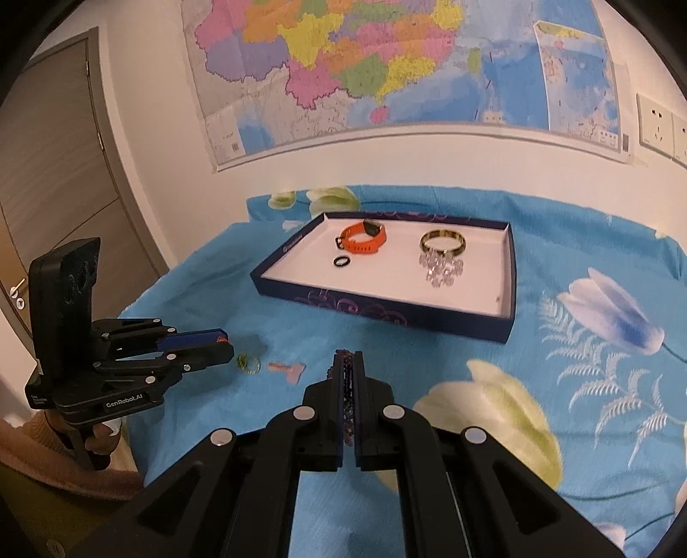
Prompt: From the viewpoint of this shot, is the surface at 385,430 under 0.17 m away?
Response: yes

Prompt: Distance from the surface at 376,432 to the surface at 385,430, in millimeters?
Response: about 3 mm

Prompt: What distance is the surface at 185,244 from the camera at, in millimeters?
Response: about 1037 mm

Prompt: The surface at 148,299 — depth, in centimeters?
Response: about 40.0 cm

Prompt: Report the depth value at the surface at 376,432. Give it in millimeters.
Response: about 73 mm

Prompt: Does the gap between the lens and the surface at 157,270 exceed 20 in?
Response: yes

